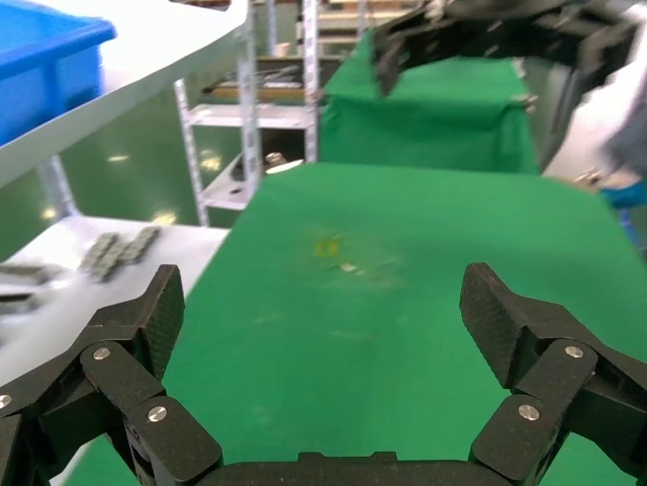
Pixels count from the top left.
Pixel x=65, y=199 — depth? 35.7 inches
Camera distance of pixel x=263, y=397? 17.4 inches
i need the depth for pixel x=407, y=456 15.7 inches
